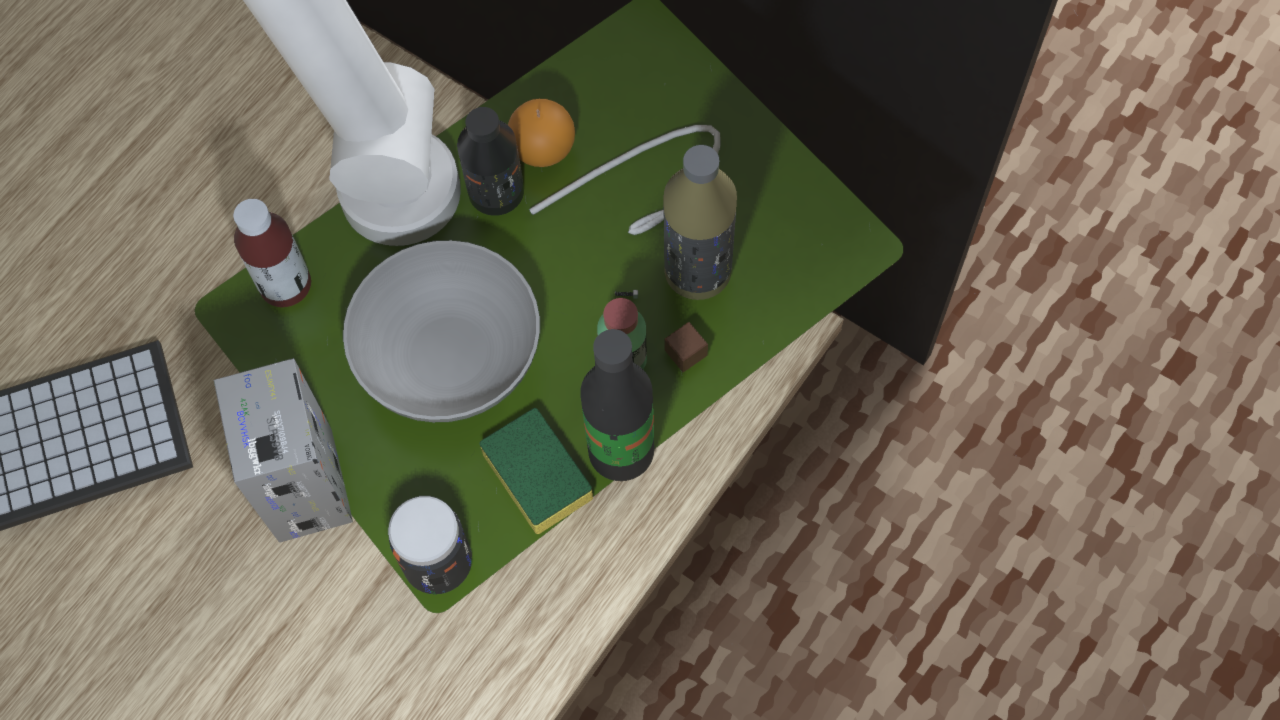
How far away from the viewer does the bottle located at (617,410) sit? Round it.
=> 4 ft
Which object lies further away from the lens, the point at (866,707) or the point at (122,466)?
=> The point at (866,707)
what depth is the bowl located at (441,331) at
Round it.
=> 5 ft
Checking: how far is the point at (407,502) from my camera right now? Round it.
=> 5 ft
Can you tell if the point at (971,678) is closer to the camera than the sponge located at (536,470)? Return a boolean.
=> False
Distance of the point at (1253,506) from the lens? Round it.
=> 7 ft
